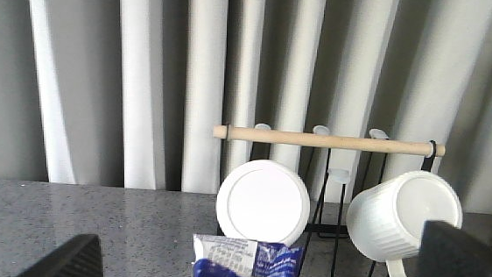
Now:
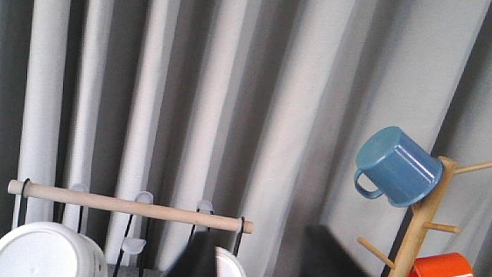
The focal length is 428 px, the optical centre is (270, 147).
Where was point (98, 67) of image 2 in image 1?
[260, 6]
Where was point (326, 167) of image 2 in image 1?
[483, 84]
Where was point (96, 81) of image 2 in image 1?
[259, 22]
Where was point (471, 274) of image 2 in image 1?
out of view
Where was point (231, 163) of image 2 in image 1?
[385, 90]
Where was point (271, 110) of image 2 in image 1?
[431, 29]
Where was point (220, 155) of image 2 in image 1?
[377, 83]
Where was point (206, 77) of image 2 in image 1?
[363, 2]
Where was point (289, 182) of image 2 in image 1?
[453, 103]
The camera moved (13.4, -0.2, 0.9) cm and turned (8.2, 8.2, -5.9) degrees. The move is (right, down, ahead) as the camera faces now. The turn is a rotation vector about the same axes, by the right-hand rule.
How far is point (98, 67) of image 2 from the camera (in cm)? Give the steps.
Match in image 1: (260, 6)
Lens distortion: small
With the camera's turn undone = (260, 6) rotated by (-8.2, -8.2, 5.9) degrees = (211, 67)
Parallax in x = 211 - 98 = 113 px
Pixels from centre = 211 - 270 = -59 px
Depth = (focal length · move right - pixels from centre · move ahead) / parallax = (428 · 13.4 - (-59) · 0.9) / 113 = (5735.2 - (-53.1)) / 113 = 5788.3 / 113 = 51.2 cm
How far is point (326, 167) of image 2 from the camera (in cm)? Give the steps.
Match in image 1: (483, 84)
Lens distortion: small
With the camera's turn undone = (483, 84) rotated by (-8.2, -8.2, 5.9) degrees = (412, 165)
Parallax in x = 412 - 326 = 86 px
Pixels from centre = 412 - 270 = 142 px
Depth = (focal length · move right - pixels from centre · move ahead) / parallax = (428 · 13.4 - 142 · 0.9) / 86 = (5735.2 - 127.8) / 86 = 5607.4 / 86 = 65.2 cm
